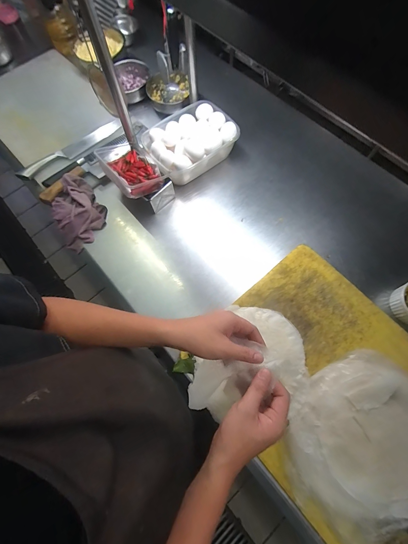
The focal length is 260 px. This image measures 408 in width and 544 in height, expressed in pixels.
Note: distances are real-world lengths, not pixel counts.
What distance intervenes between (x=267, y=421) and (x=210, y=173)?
616mm

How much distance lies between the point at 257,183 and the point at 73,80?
763 millimetres

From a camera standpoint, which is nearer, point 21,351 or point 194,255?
point 21,351

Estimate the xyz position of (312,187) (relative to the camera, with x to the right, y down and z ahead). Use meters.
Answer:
(0.302, -0.234, 0.712)

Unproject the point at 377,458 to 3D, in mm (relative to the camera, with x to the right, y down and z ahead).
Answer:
(290, 311, 428)

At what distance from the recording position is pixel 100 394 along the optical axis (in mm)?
262

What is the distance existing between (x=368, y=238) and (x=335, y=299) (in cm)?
19.9

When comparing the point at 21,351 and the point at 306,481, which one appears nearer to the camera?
the point at 21,351

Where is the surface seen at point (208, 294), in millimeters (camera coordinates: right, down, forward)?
(11, 54, 611)

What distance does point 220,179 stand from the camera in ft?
2.365

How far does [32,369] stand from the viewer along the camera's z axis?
0.753 feet

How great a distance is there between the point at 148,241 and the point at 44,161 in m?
0.398

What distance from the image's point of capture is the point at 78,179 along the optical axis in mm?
693

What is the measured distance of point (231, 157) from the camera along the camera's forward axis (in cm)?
74.4

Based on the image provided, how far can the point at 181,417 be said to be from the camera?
0.379 metres

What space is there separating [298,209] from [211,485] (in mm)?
619

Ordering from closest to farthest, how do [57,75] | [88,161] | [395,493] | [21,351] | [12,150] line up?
1. [21,351]
2. [395,493]
3. [88,161]
4. [12,150]
5. [57,75]

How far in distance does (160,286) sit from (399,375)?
0.518 metres

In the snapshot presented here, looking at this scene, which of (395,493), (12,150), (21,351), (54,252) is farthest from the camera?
(54,252)

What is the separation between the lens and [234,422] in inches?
13.21

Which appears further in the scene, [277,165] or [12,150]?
[12,150]

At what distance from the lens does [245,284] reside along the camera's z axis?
610 millimetres

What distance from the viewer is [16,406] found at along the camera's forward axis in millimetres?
194
